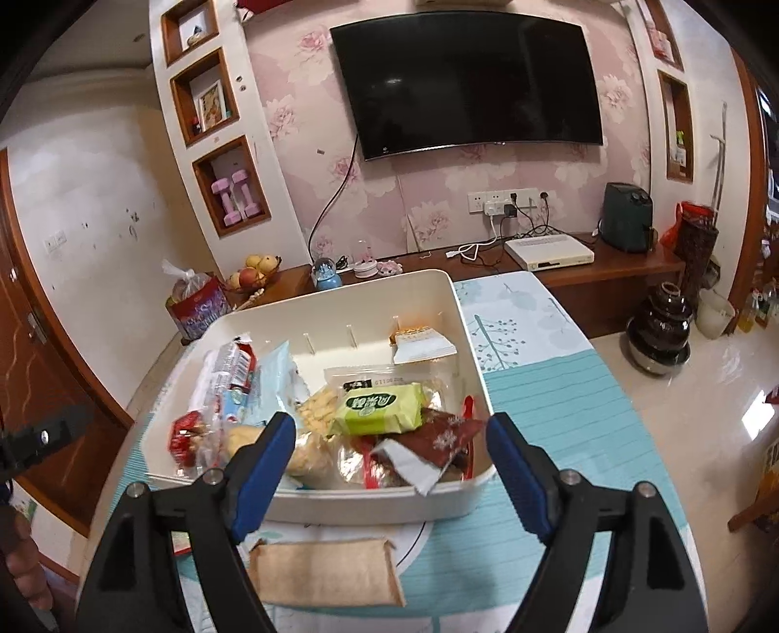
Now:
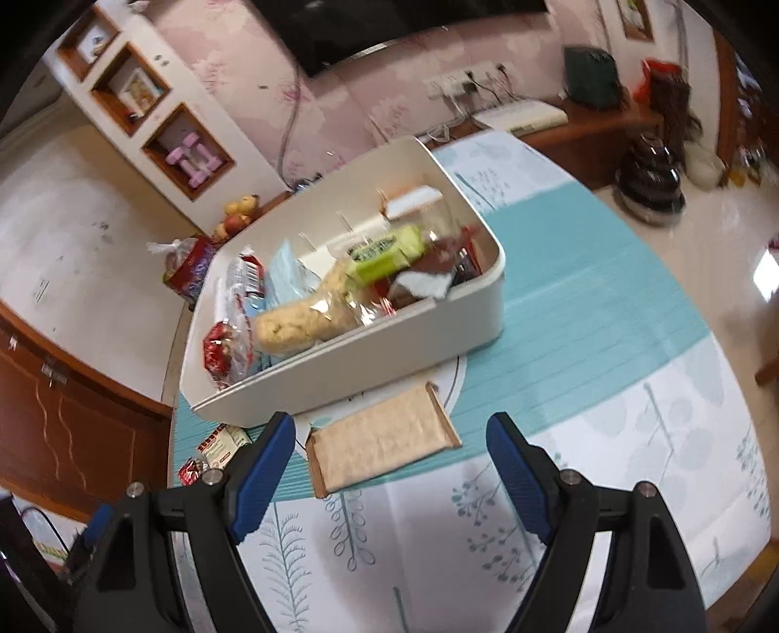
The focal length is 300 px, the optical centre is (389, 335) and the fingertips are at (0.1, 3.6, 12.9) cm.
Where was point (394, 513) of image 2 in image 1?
out of view
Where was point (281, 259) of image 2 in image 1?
[276, 360]
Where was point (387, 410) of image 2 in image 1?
[339, 554]
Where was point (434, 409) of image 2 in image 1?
[386, 568]
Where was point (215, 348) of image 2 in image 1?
[184, 439]
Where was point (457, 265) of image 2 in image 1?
[450, 456]
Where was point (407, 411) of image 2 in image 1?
[358, 562]
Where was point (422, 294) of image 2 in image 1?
[405, 476]
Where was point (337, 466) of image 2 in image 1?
[276, 585]
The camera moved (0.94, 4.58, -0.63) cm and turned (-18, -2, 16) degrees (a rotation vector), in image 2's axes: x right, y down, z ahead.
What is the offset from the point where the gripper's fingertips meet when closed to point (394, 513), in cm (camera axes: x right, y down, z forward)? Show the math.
Same point in image 1: out of view, so can't triangulate
Estimated depth ≈ 19.6 cm
Right of the camera ≈ 0.4 cm
Down from the camera ≈ 13.3 cm
Offset = (right, down, depth) - fingertips = (0.4, 13.3, 19.6) - (0.1, 3.6, 12.9) = (0.3, 9.7, 6.7) cm
Between the fingers? no
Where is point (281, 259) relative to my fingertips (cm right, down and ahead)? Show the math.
Same point in image 1: (276, 360)
Lens distortion: too large to triangulate
Estimated depth ≈ 29.0 cm
Right of the camera ≈ -11.3 cm
Down from the camera ≈ -7.9 cm
Offset = (right, down, depth) - fingertips = (-11.3, -7.9, 29.0) - (0.1, 3.6, 12.9) = (-11.4, -11.5, 16.1) cm
Between the fingers? no
